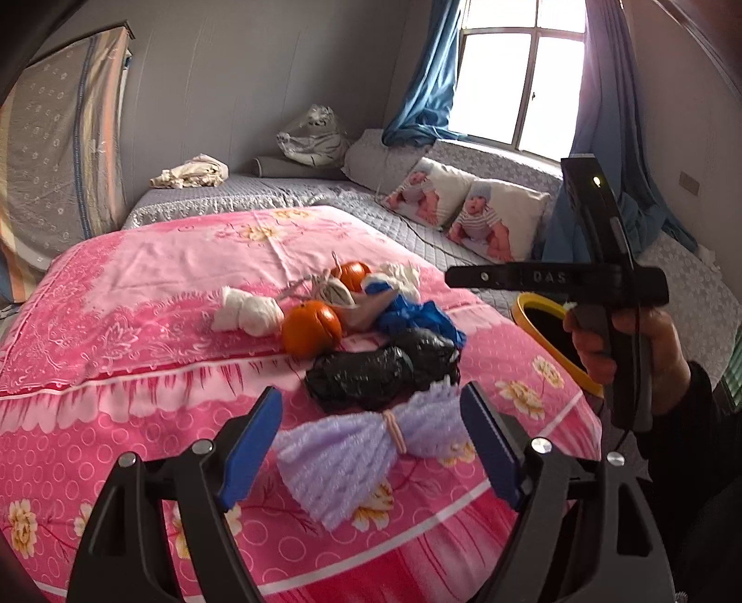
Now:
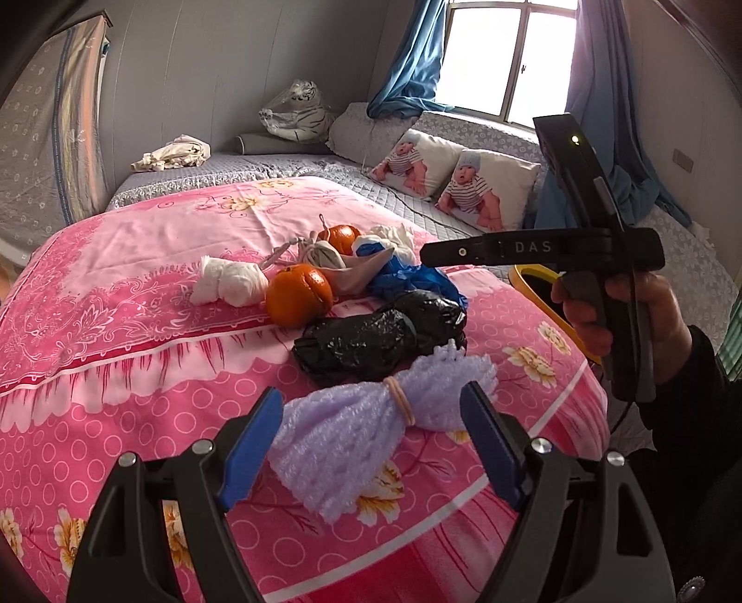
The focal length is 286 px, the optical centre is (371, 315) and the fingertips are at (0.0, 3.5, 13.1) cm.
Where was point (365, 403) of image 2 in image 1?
[365, 435]
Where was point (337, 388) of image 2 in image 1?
[343, 417]
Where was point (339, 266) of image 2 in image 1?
[349, 304]
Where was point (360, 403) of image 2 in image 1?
[361, 434]
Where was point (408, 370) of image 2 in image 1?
[404, 406]
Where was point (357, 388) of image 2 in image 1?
[359, 419]
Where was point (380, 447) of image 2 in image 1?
[375, 472]
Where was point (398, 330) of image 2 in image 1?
[397, 366]
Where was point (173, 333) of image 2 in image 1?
[195, 357]
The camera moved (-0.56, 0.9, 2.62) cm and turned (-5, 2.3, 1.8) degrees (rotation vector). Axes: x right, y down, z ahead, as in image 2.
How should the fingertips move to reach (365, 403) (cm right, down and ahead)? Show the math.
Match in image 1: (365, 435)
Lens distortion: small
Corrected for the turn = (365, 435) rotated by (5, -2.3, -1.8) degrees = (357, 407)
Disparity in x = 357 − 365 = -8 px, too small to triangulate
Depth ≈ 12.3 cm
Right of the camera = (x − centre x) × depth ÷ focal length = (365 − 371) × 12.3 ÷ 286 = -0.3 cm
Down from the camera = (y − centre y) × depth ÷ focal length = (403 − 315) × 12.3 ÷ 286 = 3.8 cm
Offset = (right, down, depth) − fingertips = (-0.3, 3.8, 12.3) − (0.0, 3.5, 13.1) = (-0.3, 0.3, -0.8) cm
Would closing now pinch that exact spot? yes
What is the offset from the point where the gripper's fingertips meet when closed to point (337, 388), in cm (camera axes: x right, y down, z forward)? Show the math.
Match in image 1: (343, 417)
Lens distortion: small
Corrected for the turn = (343, 417) rotated by (5, -2.3, -1.8) degrees = (335, 391)
Disparity in y = 391 − 388 = 3 px, too small to triangulate
Depth ≈ 12.9 cm
Right of the camera = (x − centre x) × depth ÷ focal length = (337 − 371) × 12.9 ÷ 286 = -1.5 cm
Down from the camera = (y − centre y) × depth ÷ focal length = (388 − 315) × 12.9 ÷ 286 = 3.3 cm
Offset = (right, down, depth) − fingertips = (-1.5, 3.3, 12.9) − (0.0, 3.5, 13.1) = (-1.5, -0.2, -0.2) cm
Would closing now pinch that exact spot? yes
